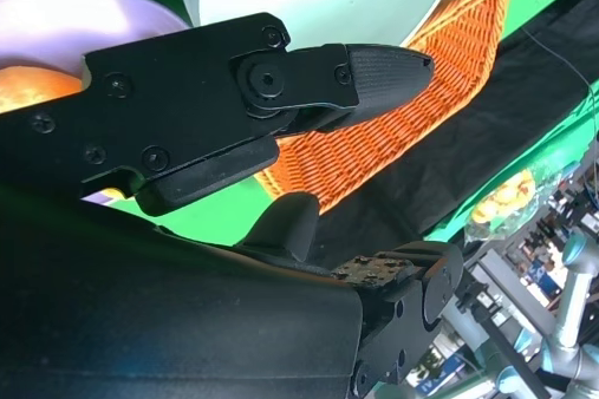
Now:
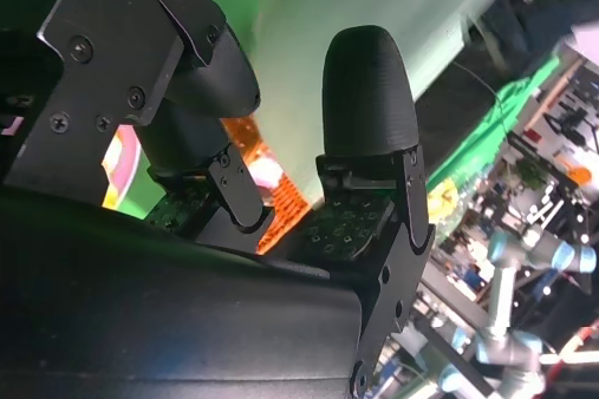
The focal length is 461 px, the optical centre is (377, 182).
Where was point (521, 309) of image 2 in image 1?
[597, 323]
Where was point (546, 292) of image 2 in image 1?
out of view
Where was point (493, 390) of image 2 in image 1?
[550, 398]
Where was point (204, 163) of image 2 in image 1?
moved
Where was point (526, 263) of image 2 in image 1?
out of view
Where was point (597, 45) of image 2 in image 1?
out of view
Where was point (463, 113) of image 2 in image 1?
[550, 103]
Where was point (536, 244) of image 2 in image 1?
out of view
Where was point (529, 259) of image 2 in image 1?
out of view
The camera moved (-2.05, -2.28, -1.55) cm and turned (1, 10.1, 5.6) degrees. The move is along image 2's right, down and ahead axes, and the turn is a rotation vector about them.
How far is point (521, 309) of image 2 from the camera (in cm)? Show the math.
Match in image 1: (597, 323)
Lens distortion: small
Corrected for the turn = (597, 323) rotated by (-1, -10.1, -5.6) degrees = (517, 305)
Parallax in x = 517 - 521 = -4 px, too small to triangulate
Estimated depth: about 607.5 cm
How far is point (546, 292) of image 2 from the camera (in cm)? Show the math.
Match in image 1: out of view, so can't triangulate
Estimated depth: about 605.9 cm
